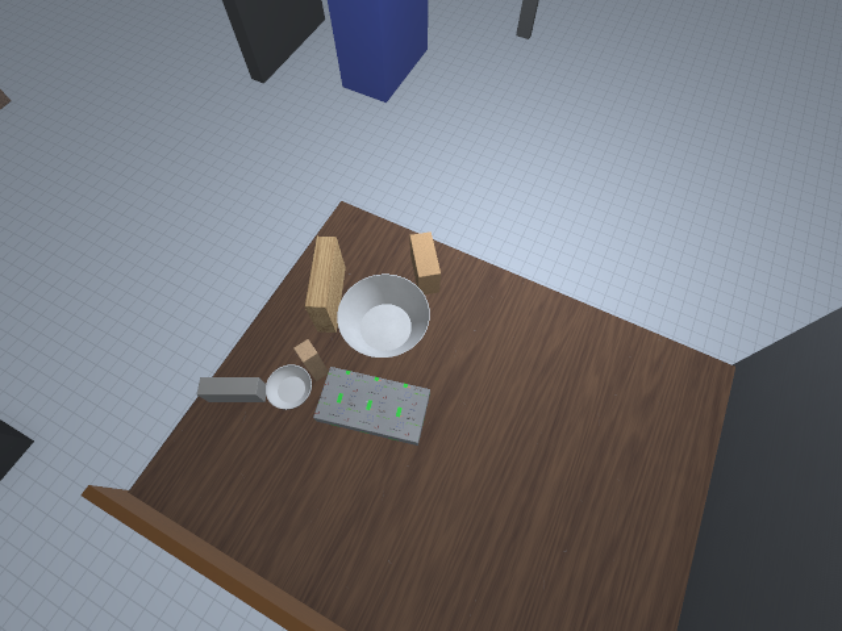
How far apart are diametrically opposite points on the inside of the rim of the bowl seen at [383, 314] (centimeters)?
19.8
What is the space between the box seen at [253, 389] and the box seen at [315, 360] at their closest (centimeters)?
9.3
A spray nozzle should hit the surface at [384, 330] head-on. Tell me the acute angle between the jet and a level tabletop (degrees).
90
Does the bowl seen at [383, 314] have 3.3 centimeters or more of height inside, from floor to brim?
Yes
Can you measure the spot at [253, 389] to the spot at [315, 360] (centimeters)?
14.5
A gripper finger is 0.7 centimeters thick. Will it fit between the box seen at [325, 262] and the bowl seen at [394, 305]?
Yes
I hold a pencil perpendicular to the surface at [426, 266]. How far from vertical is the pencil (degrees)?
0
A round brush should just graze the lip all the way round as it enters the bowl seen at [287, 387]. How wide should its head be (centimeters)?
9.4
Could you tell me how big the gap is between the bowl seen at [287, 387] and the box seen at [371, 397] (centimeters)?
2.5
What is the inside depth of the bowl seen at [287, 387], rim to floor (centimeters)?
2.3
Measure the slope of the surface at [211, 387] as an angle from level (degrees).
2
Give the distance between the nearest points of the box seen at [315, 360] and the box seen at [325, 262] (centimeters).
6.8
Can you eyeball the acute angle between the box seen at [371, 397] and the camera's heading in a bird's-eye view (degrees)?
77
